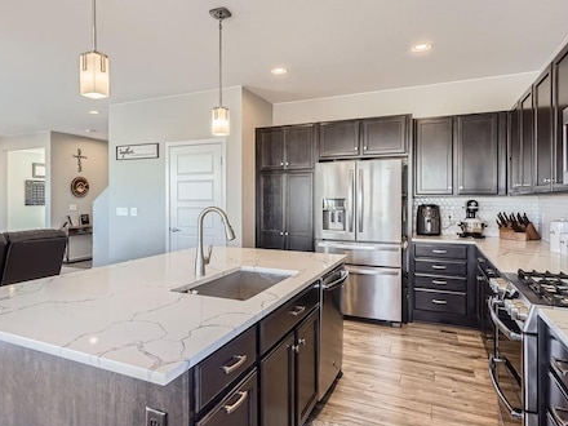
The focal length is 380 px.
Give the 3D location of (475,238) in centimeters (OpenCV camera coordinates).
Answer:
(209, 26, 453)

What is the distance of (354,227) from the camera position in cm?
438

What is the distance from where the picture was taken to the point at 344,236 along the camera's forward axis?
14.5 feet

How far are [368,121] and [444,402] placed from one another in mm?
2890

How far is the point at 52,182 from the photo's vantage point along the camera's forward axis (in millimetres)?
7365

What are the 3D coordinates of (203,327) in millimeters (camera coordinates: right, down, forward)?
(-289, 401, 1348)

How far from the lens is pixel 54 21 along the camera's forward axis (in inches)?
104

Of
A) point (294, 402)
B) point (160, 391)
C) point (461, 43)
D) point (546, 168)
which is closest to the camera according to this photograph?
point (160, 391)

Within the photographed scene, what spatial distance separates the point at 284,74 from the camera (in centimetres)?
414

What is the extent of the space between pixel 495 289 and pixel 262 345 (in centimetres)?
163

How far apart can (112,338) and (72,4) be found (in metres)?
2.38

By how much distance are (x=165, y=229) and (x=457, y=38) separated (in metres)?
3.94

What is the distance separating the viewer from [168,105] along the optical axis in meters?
5.00

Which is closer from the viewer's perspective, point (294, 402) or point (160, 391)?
point (160, 391)

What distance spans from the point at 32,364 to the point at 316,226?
3496 mm

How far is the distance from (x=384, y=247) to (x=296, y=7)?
2642 mm

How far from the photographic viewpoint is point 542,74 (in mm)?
3127

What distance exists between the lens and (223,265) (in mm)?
2534

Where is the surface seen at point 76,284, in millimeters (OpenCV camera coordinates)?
(-1077, 372, 1897)

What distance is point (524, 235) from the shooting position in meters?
4.22

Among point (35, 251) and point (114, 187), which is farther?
point (114, 187)

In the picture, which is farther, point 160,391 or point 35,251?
point 35,251

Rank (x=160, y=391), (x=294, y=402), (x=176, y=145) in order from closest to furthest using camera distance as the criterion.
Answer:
1. (x=160, y=391)
2. (x=294, y=402)
3. (x=176, y=145)
